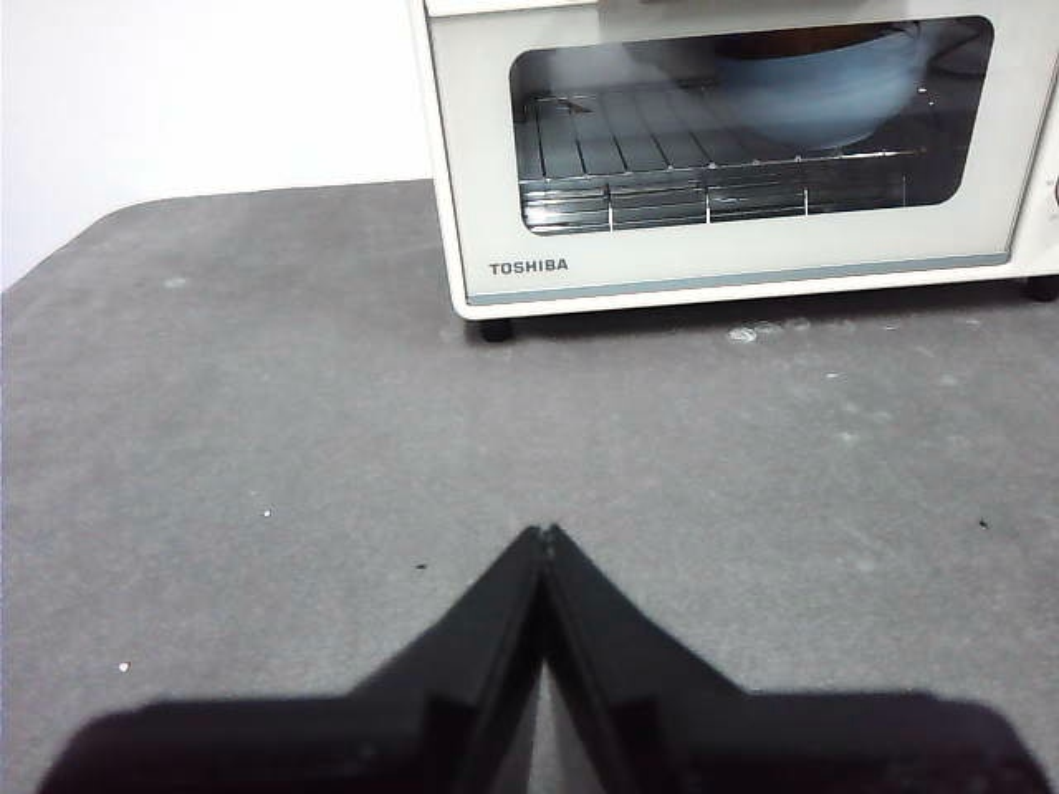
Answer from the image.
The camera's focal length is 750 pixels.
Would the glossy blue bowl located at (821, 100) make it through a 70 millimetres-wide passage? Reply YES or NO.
YES.

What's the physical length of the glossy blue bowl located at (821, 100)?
88 millimetres.

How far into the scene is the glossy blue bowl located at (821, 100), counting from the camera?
360 millimetres.

